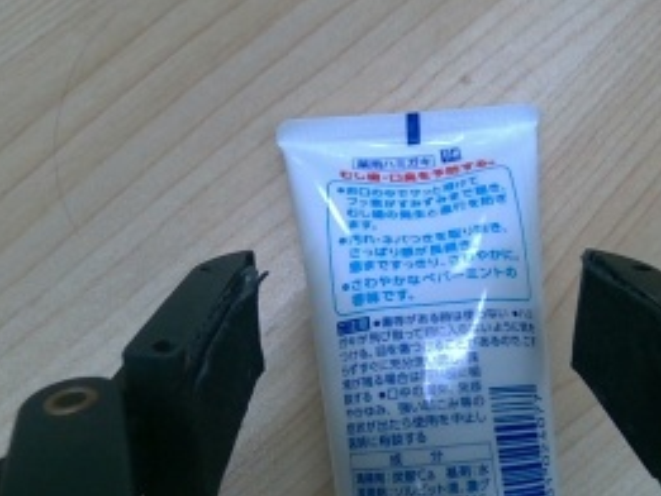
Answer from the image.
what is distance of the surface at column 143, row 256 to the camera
About 0.139 metres.
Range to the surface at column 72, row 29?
About 0.151 metres.
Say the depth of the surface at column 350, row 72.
About 0.142 metres.
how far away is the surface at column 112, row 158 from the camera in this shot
About 0.144 metres.
